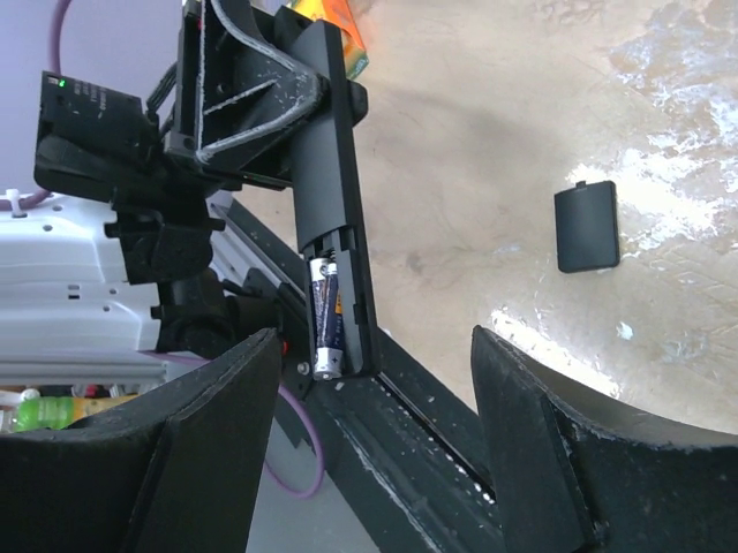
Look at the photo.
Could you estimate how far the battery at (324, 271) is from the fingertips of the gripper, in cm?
Distance from the claw tips to the battery is estimated at 4.1cm.
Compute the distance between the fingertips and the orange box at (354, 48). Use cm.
The orange box sits 43.8cm from the gripper's fingertips.
